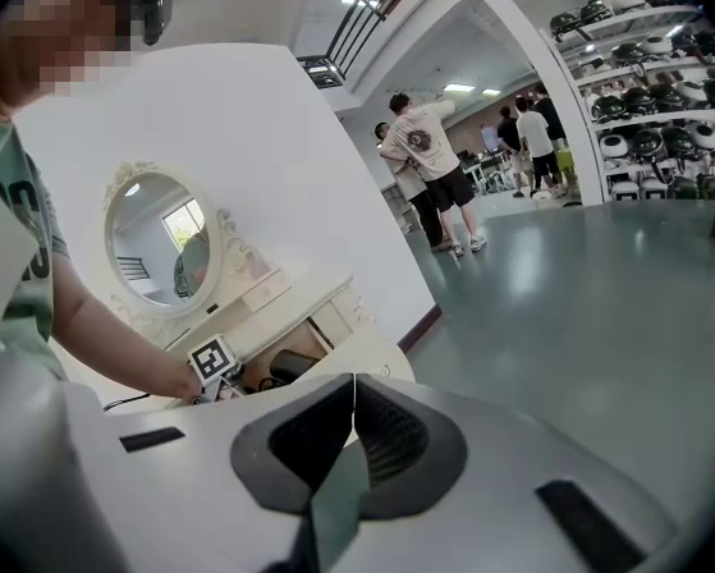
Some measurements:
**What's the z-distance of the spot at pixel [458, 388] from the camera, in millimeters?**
812

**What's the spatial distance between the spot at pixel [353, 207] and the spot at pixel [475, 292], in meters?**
1.065

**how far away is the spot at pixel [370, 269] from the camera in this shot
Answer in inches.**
39.2

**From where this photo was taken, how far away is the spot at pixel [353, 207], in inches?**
36.5

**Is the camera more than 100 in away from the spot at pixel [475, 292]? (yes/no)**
no

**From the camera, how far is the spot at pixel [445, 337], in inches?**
44.2

